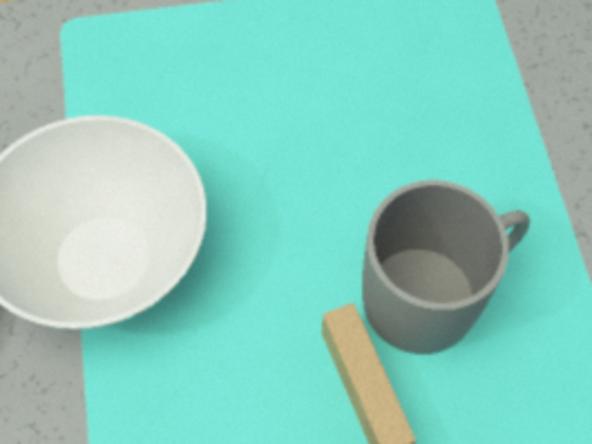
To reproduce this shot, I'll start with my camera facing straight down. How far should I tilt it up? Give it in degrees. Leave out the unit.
26
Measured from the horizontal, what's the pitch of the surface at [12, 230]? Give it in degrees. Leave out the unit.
56
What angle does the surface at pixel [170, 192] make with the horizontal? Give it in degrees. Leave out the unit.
58
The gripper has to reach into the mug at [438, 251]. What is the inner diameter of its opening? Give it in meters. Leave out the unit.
0.082
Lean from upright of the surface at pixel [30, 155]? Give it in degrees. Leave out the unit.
23
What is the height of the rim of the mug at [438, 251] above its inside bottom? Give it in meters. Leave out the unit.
0.094
